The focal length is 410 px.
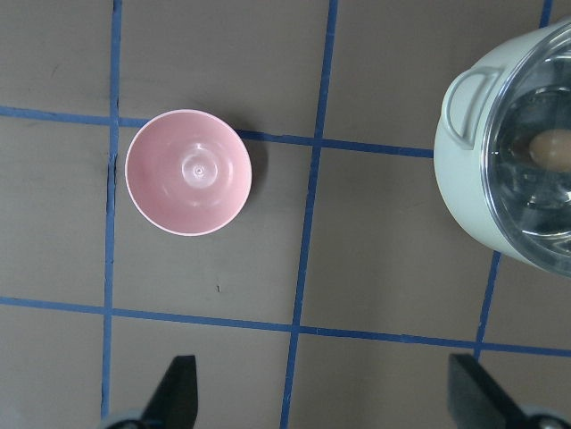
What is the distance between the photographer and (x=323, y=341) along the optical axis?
534 millimetres

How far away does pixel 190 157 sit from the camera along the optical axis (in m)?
0.48

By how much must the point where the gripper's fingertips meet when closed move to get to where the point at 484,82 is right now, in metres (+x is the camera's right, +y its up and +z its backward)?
(0.164, 0.177, -0.212)

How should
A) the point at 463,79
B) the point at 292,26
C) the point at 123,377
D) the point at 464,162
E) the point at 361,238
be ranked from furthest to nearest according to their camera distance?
the point at 123,377 > the point at 361,238 > the point at 292,26 > the point at 464,162 > the point at 463,79

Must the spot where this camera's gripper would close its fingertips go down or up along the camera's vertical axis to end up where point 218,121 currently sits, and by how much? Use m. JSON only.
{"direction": "up", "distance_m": 0.154}

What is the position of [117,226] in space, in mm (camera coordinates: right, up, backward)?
(-211, -16, -505)

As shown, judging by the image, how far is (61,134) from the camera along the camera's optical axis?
48.4 centimetres

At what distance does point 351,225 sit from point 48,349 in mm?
422

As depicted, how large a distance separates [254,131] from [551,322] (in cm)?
44.9

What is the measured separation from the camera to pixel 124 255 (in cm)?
51.2

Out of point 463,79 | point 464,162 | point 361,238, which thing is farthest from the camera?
point 361,238

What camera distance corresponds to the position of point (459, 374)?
136 mm

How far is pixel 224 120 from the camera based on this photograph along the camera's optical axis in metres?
0.48

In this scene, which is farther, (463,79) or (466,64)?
(466,64)

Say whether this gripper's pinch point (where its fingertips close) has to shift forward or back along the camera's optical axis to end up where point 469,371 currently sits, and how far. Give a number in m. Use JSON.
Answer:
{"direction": "back", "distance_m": 0.030}

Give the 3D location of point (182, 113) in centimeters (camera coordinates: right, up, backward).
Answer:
(-11.1, 10.3, -42.8)

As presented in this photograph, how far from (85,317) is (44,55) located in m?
0.32

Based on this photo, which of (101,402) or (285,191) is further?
(101,402)

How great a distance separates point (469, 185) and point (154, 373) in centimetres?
44.7

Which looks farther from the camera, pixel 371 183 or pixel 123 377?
pixel 123 377

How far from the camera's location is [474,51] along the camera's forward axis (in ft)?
1.54

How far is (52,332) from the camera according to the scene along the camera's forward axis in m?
0.53

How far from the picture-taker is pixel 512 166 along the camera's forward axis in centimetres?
45.0

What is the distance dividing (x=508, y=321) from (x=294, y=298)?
27.7 centimetres

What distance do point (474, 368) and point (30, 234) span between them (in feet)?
1.75

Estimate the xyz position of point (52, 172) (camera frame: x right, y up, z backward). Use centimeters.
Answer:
(-28.4, 4.9, -49.2)

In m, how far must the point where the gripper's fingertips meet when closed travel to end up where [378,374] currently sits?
0.42
